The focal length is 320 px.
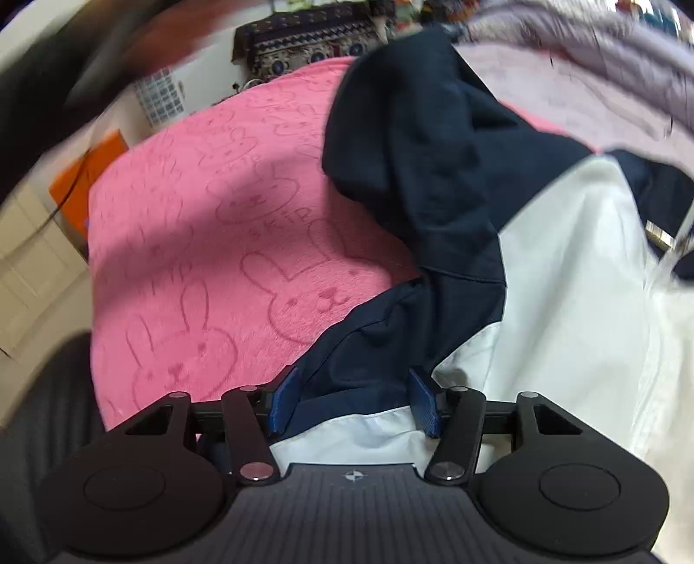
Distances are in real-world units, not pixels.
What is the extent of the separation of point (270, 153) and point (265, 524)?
298 millimetres

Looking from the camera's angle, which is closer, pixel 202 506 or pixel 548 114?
pixel 202 506

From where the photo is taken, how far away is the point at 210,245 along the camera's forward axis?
0.690ft

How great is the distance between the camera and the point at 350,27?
1115 millimetres

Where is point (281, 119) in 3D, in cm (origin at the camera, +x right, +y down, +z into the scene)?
(-8.4, -20.7, 32.7)

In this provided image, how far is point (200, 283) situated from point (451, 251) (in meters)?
0.152

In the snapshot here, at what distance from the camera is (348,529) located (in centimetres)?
4.1

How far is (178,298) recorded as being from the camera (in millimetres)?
188

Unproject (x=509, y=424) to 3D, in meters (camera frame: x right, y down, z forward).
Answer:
(0.045, 0.036, 0.082)

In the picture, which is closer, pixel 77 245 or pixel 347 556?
pixel 347 556

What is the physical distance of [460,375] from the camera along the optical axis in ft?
0.404

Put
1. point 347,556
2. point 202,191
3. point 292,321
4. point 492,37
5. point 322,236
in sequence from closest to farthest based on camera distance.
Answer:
point 347,556, point 292,321, point 322,236, point 202,191, point 492,37

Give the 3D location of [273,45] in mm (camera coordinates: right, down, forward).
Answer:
(-343, -1078, 1040)

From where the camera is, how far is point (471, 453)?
0.200 ft

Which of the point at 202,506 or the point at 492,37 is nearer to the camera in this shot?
the point at 202,506

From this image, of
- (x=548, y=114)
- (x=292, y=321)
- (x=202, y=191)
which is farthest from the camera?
(x=548, y=114)

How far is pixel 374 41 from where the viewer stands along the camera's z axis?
47.60 inches

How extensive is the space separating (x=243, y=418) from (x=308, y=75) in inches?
20.99

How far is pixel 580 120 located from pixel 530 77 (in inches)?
7.50

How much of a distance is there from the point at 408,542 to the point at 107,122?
153.9cm

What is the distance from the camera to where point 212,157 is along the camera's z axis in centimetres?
28.8

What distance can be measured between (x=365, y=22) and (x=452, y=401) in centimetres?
168.6

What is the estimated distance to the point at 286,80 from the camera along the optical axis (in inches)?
16.76
